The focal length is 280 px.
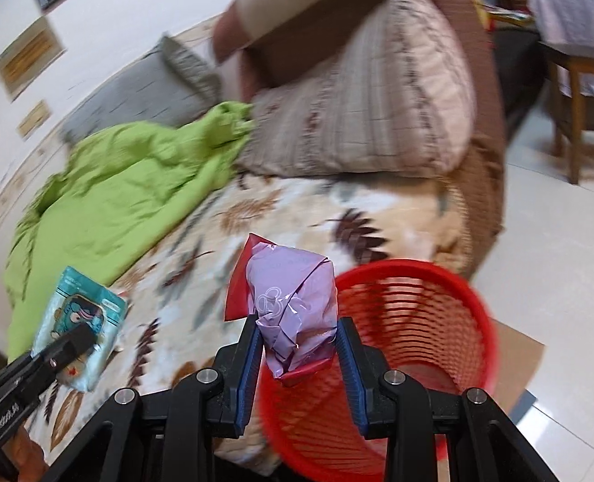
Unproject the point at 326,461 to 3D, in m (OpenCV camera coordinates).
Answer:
(0.026, 0.189, 0.184)

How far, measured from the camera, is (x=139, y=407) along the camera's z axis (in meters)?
0.06

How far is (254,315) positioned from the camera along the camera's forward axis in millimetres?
117

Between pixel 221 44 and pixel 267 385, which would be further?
pixel 221 44

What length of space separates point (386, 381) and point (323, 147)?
43.9 centimetres

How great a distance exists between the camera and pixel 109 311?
0.519 ft

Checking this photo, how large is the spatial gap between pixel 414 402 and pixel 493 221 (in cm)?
49.4

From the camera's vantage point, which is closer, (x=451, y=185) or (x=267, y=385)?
(x=267, y=385)

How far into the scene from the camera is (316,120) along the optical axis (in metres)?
0.50

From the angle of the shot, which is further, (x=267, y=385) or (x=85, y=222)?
(x=85, y=222)

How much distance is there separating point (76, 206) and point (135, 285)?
499 millimetres

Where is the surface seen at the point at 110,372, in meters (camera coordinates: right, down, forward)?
(-0.341, 0.235, 0.381)

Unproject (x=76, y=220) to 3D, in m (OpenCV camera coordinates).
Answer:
(-0.752, -0.077, 0.729)

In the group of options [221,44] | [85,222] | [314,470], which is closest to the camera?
[314,470]

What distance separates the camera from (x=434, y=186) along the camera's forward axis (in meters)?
0.35

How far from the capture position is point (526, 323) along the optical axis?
0.48m

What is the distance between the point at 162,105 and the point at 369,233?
93.0cm

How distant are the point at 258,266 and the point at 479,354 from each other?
177 millimetres

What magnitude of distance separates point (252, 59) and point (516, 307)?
1.11m

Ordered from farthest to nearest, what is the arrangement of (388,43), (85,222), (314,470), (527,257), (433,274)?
1. (85,222)
2. (527,257)
3. (388,43)
4. (433,274)
5. (314,470)

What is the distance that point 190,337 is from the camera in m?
0.35

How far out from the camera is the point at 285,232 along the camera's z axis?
1.390 ft

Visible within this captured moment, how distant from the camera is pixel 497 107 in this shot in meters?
0.41
